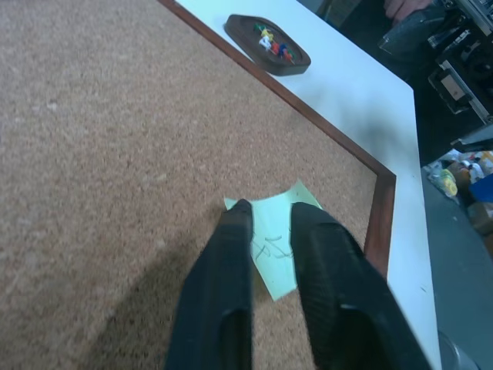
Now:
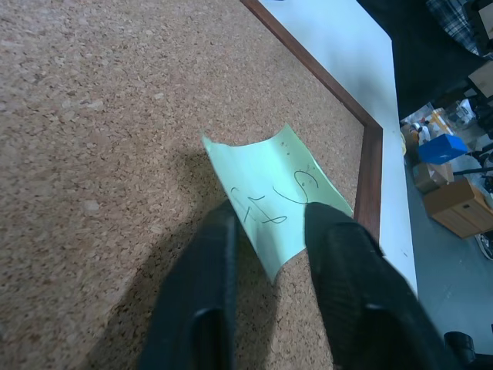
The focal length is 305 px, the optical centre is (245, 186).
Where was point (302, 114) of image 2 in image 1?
[316, 170]
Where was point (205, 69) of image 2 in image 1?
[235, 143]
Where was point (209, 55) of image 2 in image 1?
[238, 132]
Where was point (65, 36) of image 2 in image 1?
[143, 134]
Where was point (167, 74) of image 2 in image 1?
[208, 150]
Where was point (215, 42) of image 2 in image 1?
[243, 121]
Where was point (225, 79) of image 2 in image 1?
[251, 148]
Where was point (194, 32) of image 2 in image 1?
[227, 116]
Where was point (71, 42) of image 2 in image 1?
[146, 137]
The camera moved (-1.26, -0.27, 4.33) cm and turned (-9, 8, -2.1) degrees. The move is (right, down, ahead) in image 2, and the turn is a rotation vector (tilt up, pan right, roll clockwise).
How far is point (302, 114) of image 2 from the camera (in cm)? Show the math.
Same point in image 1: (316, 170)
Lens distortion: small
With the camera's turn undone = (316, 170) rotated by (9, -8, 2.1) degrees = (275, 124)
Parallax in x = 275 − 302 = -27 px
Pixels from centre = 275 − 245 = 30 px
Depth = (focal length × move right − pixels from centre × move ahead) / parallax = (305 × (-1.26) − 30 × 4.33) / (-27) = (-384.3 − 129.9) / (-27) = -514.2 / (-27) = 19.0 cm
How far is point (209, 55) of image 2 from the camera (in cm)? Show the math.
Same point in image 1: (238, 132)
Lens distortion: small
With the camera's turn undone = (238, 132) rotated by (9, -8, 2.1) degrees = (197, 79)
Parallax in y = 79 − 55 = 24 px
Pixels from centre = 79 − 186 = -107 px
Depth = (focal length × move down − pixels from centre × move ahead) / parallax = (305 × (-0.27) − (-107) × 4.33) / 24 = (-82.35 − (-463.31)) / 24 = 380.96 / 24 = 15.9 cm
